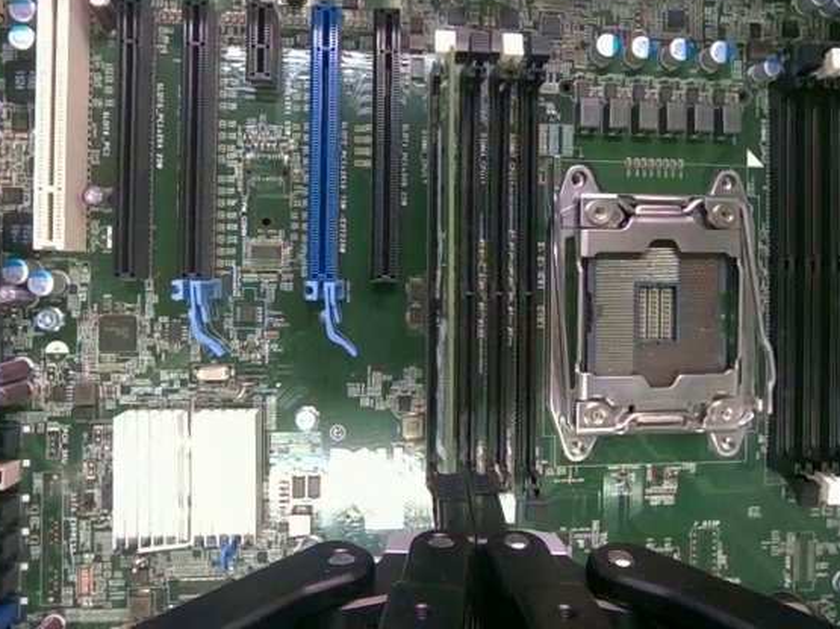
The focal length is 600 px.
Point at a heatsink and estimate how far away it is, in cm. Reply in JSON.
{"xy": [185, 469], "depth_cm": 18.9}
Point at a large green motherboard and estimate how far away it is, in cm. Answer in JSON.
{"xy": [342, 440], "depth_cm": 20.2}
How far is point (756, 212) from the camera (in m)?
0.22
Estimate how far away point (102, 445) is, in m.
0.20
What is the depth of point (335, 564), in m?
0.09
